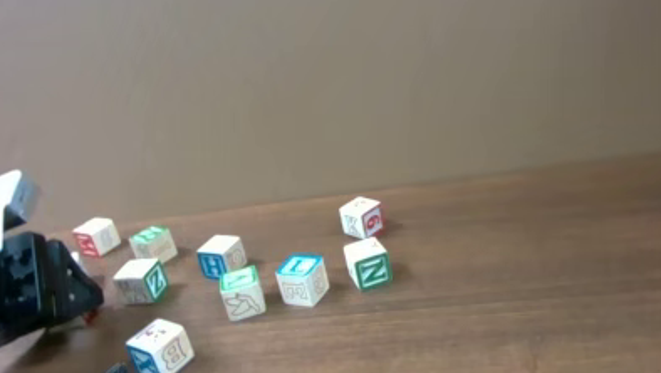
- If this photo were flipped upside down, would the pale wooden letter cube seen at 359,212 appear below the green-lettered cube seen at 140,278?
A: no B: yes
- B
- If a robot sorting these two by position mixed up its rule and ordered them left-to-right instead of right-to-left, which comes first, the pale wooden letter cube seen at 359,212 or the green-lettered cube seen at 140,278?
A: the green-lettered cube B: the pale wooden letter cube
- A
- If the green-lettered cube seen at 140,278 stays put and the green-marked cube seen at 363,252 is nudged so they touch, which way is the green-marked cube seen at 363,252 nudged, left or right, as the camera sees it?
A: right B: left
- B
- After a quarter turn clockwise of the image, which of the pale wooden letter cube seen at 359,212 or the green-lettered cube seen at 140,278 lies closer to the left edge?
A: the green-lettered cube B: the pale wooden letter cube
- A
